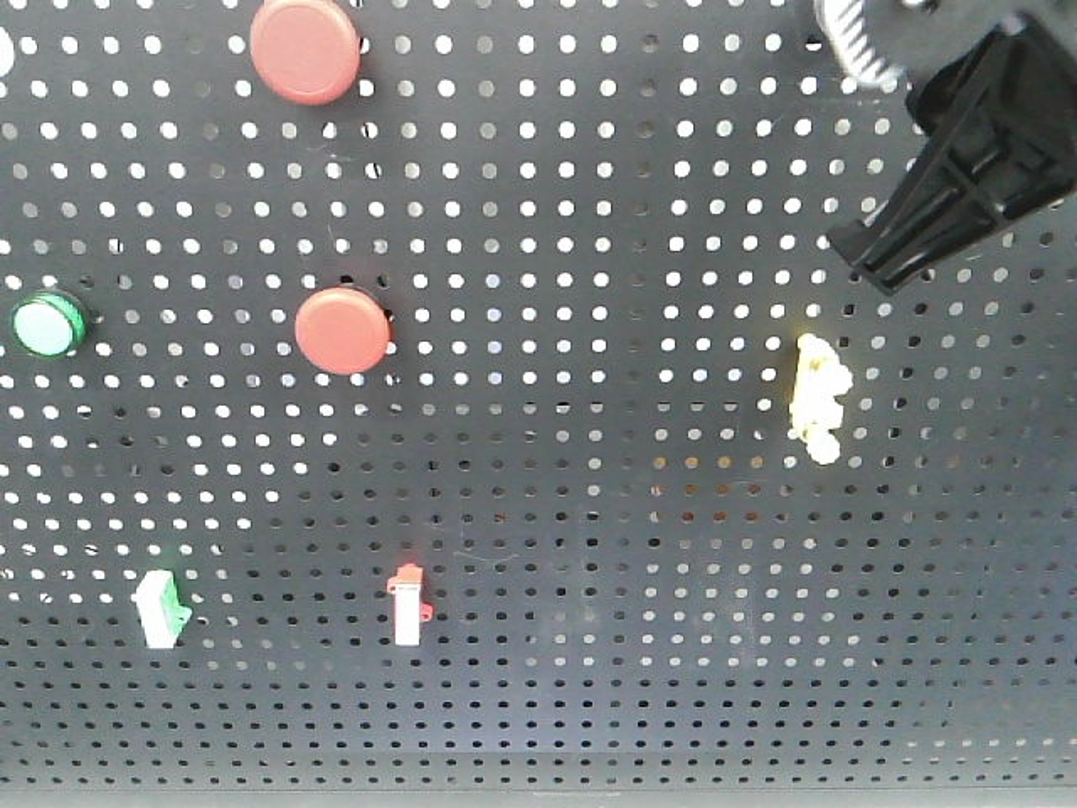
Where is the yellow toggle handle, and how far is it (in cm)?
(825, 376), 34.4 cm
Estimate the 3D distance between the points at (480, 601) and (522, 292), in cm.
17.4
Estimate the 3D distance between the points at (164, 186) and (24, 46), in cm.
6.8
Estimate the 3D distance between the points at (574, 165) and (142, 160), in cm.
17.6
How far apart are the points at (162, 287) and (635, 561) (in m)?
0.261
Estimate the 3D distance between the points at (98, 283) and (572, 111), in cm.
21.7
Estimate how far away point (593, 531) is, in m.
0.420
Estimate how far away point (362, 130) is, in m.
0.332
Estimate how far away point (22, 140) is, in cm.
33.1
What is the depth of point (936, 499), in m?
0.413
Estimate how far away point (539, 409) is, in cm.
39.1
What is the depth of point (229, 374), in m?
0.379
